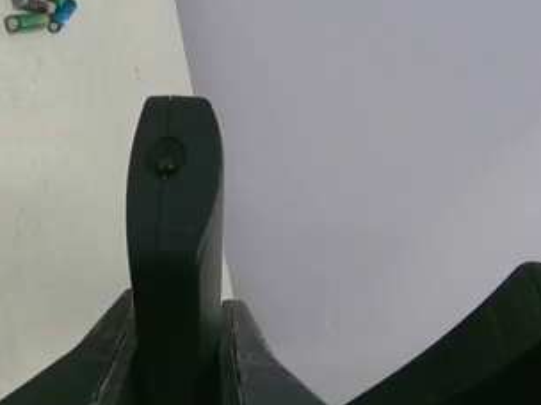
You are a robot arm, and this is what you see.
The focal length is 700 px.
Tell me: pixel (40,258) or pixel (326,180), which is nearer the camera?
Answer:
pixel (40,258)
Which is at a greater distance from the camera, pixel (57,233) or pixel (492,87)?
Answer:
pixel (492,87)
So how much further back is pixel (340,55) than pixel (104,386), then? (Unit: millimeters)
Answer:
739 millimeters
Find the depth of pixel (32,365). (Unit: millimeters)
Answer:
379 millimeters
